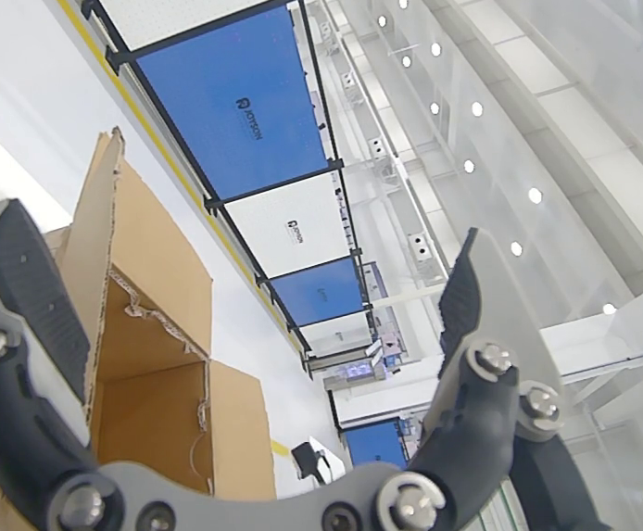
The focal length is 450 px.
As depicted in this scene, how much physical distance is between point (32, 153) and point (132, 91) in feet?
4.048

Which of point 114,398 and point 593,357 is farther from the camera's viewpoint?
point 593,357

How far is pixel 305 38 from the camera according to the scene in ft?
8.229

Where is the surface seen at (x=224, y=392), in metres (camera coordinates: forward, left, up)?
(0.592, 0.127, -0.168)

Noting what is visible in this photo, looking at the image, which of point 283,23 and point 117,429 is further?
point 283,23

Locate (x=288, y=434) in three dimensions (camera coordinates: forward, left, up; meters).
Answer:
(4.305, 0.313, -1.565)

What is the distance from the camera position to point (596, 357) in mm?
7159

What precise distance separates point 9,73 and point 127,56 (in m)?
1.025

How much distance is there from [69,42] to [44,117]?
593 mm

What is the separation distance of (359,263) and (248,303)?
1.280 metres

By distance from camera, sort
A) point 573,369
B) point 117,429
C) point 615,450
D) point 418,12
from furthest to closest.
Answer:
1. point 418,12
2. point 615,450
3. point 573,369
4. point 117,429

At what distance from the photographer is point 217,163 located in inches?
124.08

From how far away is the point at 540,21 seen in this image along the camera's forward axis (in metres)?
8.151

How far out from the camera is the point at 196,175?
3197mm

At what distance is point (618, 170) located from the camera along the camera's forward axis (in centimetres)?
745.4

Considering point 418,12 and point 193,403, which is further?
point 418,12

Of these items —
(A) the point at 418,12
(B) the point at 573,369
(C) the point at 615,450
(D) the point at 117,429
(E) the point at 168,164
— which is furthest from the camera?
(A) the point at 418,12

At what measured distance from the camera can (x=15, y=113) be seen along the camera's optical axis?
1.364m

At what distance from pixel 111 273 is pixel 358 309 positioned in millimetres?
5287

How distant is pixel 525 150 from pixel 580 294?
273.4cm

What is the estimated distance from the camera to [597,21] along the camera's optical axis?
7274 mm

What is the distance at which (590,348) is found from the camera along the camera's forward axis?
7210 millimetres

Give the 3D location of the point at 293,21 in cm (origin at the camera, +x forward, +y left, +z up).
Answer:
(249.4, 15.3, 145.2)
